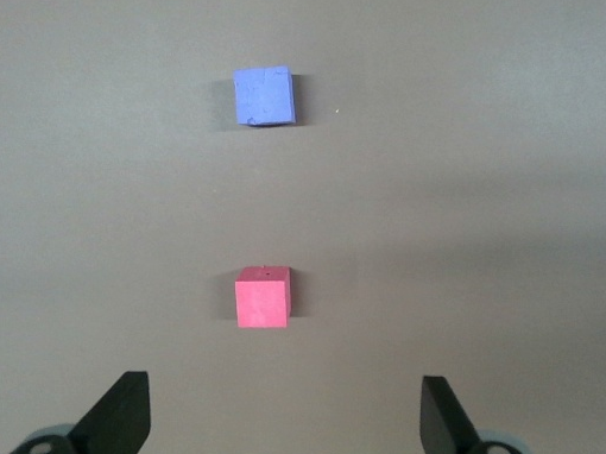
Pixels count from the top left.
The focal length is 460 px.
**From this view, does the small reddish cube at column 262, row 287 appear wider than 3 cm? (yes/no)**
yes

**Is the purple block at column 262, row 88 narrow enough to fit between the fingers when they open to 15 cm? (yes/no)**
yes

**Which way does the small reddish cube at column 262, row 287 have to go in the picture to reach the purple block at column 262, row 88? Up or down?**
up

